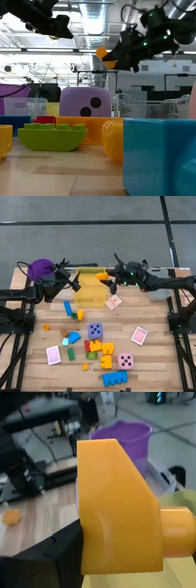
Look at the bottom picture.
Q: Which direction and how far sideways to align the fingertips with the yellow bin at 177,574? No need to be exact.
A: My estimate is 7 centimeters to the right.
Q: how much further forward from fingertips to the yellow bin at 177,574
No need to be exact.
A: Roughly 12 centimeters ahead of the tips.
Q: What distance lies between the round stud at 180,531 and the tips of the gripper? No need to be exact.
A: Estimated at 3 centimeters.
